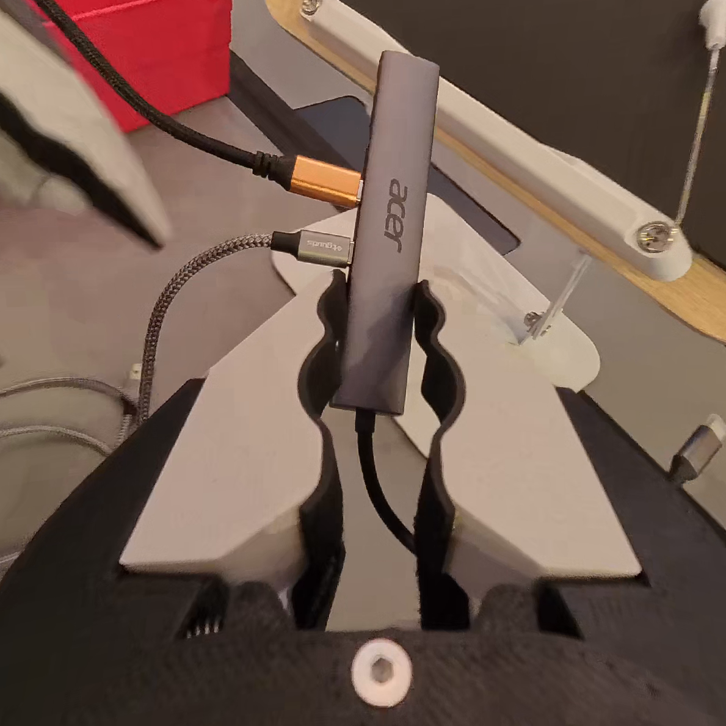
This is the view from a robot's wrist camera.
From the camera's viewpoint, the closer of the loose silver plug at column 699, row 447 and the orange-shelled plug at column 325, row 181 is the orange-shelled plug.
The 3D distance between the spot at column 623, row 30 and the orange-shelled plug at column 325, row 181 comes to 14 cm.
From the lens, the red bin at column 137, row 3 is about 35 cm away.
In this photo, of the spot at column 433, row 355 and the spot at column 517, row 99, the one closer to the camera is the spot at column 433, row 355.
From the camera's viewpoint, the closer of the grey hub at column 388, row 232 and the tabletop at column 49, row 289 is the grey hub.
